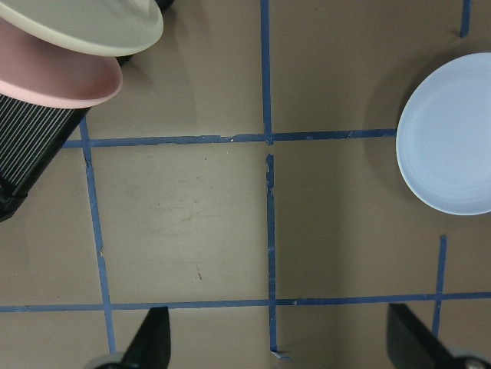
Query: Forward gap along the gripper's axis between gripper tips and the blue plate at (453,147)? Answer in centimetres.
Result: 31.7 centimetres along the approach axis.
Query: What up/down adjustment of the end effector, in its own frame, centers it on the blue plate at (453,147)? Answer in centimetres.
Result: It's 7.3 centimetres up.
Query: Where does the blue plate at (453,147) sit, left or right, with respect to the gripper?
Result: The answer is right.
